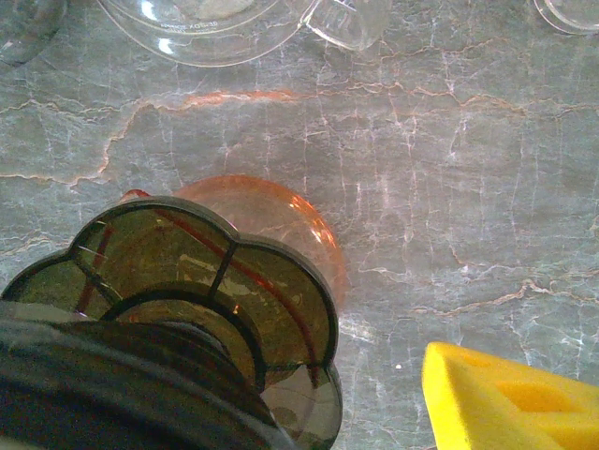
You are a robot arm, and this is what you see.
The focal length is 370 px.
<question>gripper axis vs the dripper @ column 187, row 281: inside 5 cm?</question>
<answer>Yep</answer>
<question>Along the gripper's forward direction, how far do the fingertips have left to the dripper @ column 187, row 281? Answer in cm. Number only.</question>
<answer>1</answer>
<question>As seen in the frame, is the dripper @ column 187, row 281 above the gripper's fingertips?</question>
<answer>Yep</answer>
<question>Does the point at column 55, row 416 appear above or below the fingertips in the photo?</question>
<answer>Below</answer>
